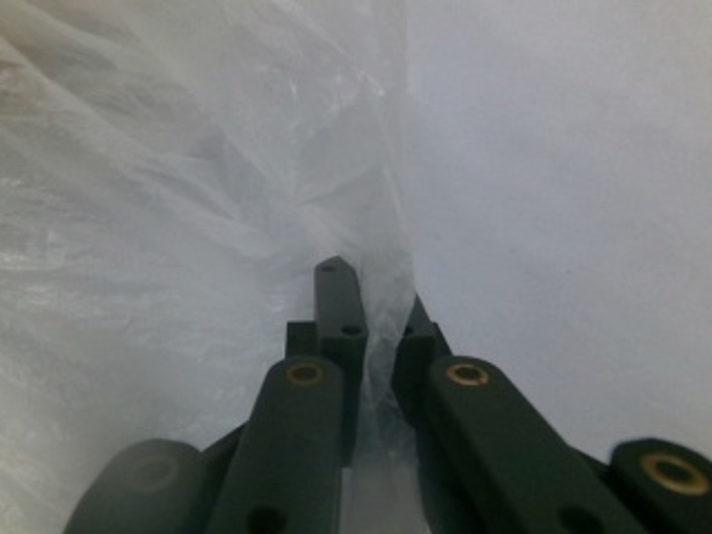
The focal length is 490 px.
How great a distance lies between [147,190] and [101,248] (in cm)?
2.6

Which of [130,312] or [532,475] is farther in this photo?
[130,312]

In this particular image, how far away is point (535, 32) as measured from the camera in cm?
16.7

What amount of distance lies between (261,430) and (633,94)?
162 millimetres

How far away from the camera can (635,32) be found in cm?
16.7

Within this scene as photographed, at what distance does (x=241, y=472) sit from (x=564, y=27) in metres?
0.176

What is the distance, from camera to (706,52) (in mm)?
164

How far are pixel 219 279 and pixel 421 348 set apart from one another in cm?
9.8

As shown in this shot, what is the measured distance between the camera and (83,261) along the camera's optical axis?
0.161 m

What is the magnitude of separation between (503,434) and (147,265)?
0.137 meters

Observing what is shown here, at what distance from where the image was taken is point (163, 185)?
0.165 metres

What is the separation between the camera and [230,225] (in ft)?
0.535

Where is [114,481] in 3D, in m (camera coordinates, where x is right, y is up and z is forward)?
(-0.027, -0.024, 0.051)

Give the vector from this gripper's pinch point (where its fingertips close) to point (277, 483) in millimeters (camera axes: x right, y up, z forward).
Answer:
(-7, -17, -62)

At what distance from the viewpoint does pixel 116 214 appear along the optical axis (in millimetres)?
164

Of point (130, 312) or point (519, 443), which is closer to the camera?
point (519, 443)

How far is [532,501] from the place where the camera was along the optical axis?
2.03 inches

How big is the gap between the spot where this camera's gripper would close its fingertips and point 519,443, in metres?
0.059

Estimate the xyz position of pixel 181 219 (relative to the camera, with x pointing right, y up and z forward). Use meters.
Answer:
(-0.061, 0.017, 0.163)

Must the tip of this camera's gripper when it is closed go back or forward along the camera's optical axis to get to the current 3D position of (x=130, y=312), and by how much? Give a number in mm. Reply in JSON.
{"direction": "forward", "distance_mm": 45}

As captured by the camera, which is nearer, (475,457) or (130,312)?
(475,457)

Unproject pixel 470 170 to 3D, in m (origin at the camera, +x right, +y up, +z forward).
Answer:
(0.038, 0.033, 0.166)

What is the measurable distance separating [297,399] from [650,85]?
16.0 centimetres

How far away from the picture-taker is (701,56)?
0.163 metres
